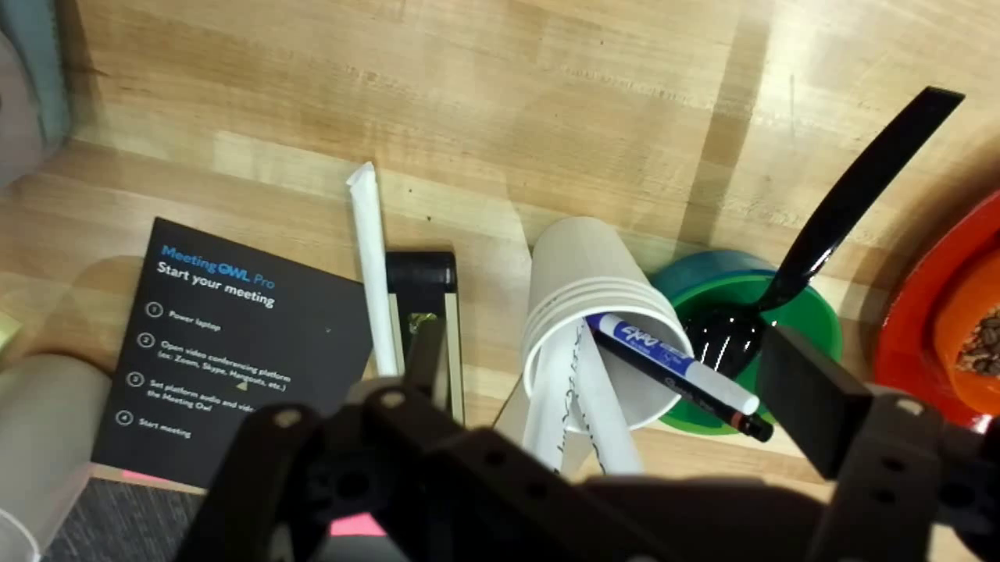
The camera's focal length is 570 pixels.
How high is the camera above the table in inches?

About 12.3 inches.

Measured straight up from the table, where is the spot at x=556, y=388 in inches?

About 4.5 inches.

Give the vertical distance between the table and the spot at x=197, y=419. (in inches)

About 1.6 inches.

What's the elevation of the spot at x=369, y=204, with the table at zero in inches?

About 0.7 inches.

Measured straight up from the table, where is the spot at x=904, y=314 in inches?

About 0.7 inches.

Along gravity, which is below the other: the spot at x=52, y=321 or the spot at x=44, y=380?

The spot at x=52, y=321.

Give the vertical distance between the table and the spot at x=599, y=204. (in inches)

About 0.0 inches.

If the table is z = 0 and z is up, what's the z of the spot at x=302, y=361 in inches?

About 0.7 inches.

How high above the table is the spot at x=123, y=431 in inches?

About 1.9 inches.

